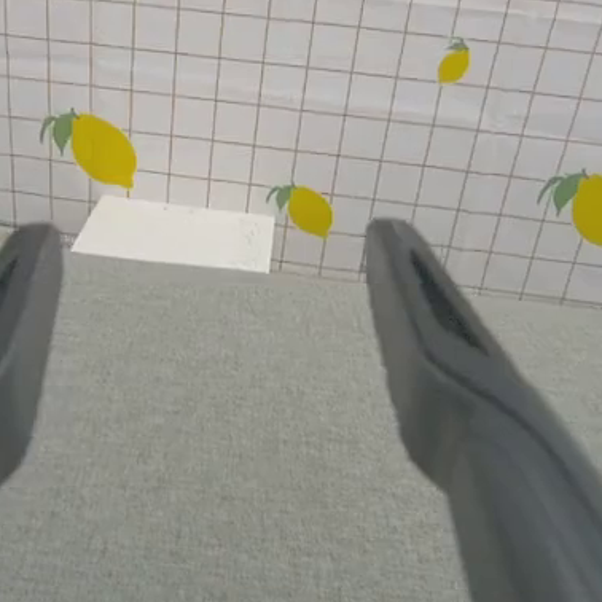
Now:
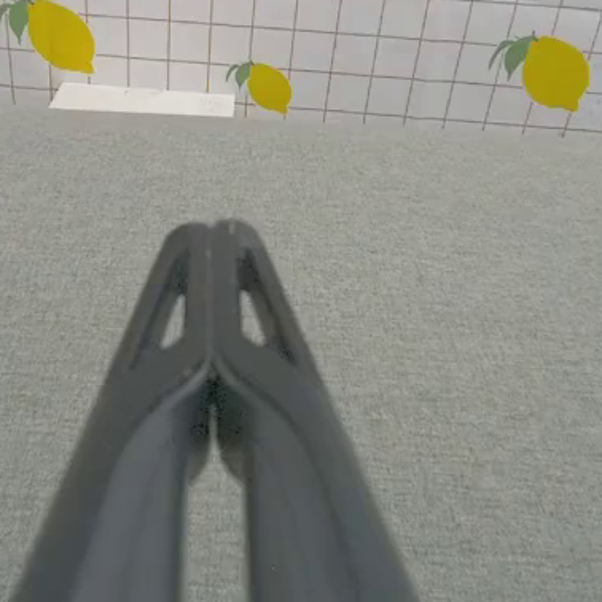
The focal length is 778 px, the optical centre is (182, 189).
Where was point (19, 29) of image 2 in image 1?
[63, 142]
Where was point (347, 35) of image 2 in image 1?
[392, 164]
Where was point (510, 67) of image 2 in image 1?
[559, 203]
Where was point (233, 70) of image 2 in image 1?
[274, 192]
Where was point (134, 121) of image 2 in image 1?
[186, 282]
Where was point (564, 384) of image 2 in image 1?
out of view
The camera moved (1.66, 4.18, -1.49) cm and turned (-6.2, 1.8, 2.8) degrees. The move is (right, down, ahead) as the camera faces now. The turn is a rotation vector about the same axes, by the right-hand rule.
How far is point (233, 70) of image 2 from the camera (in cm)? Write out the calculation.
Same point in image 1: (274, 192)
Lens distortion: small
Corrected for the turn = (274, 192) rotated by (6.2, -1.8, -2.8) degrees = (248, 104)
Disparity in y = 104 - 70 = 34 px
Pixels from centre = 104 - 189 = -85 px
Depth = (focal length * move down - pixels from centre * move ahead) / disparity = (778 * 4.18 - (-85) * (-1.49)) / 34 = (3252.04 - 126.65) / 34 = 3125.39 / 34 = 91.9 cm
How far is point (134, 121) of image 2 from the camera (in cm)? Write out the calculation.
Same point in image 1: (186, 282)
Lens distortion: small
Corrected for the turn = (186, 282) rotated by (6.2, -1.8, -2.8) degrees = (164, 198)
Disparity in y = 198 - 121 = 77 px
Pixels from centre = 198 - 189 = 9 px
Depth = (focal length * move down - pixels from centre * move ahead) / disparity = (778 * 4.18 - 9 * (-1.49)) / 77 = (3252.04 - (-13.41)) / 77 = 3265.45 / 77 = 42.4 cm
